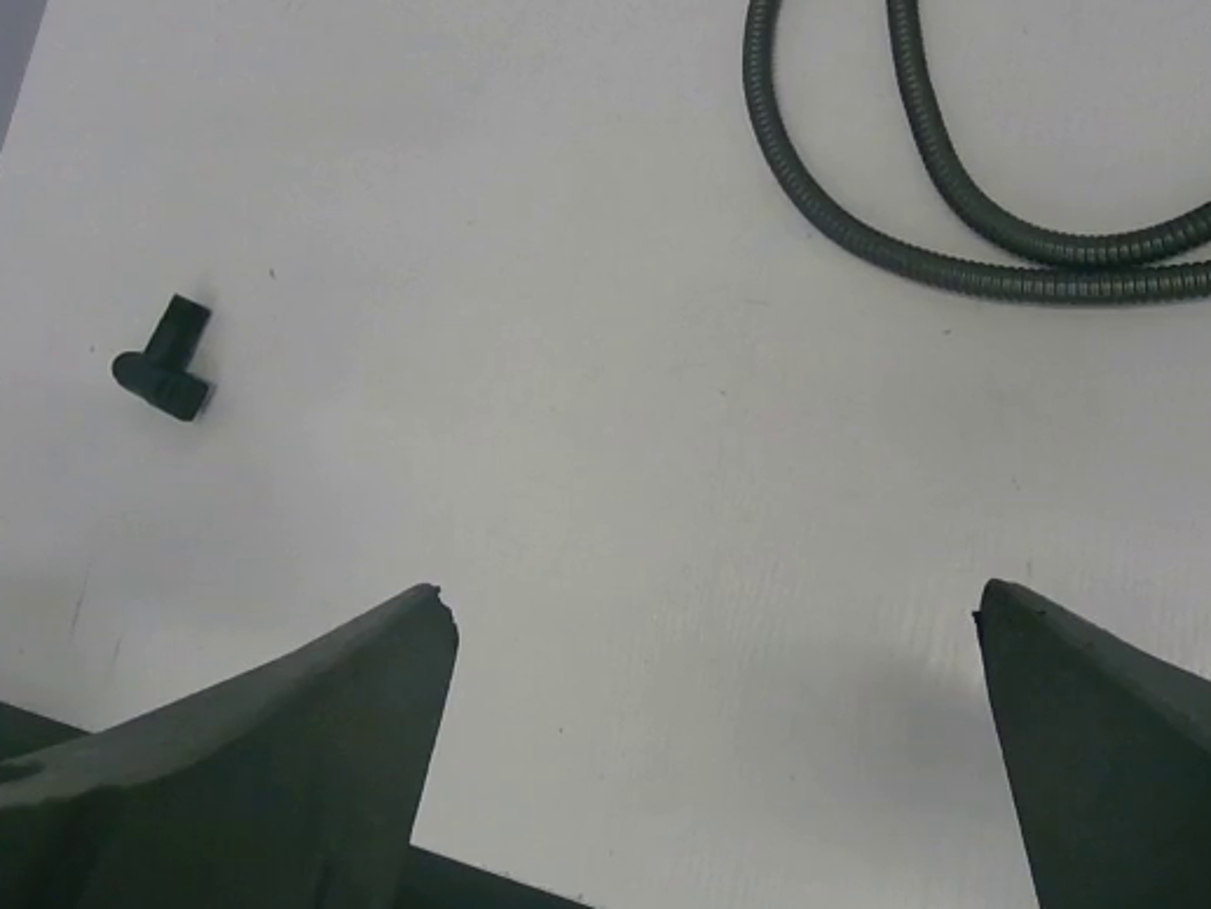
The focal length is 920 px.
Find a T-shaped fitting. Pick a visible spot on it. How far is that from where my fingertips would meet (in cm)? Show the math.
Where the fingertips would meet: at (715, 602), depth ≈ 14.9 cm
T-shaped fitting: at (167, 357), depth ≈ 51.2 cm
Ahead = object depth - fingertip depth = 51.2 - 14.9 = 36.3 cm
Right of the fingertips ≈ -31.3 cm
Down from the fingertips ≈ -9.5 cm
Straight-line distance = √(ahead² + right² + down²) = √(36.3² + (-31.3)² + (-9.5)²) = 48.9 cm
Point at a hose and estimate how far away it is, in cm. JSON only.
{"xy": [1073, 294], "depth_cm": 35.0}
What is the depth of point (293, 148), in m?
0.531
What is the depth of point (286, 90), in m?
0.542
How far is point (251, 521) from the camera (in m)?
0.487
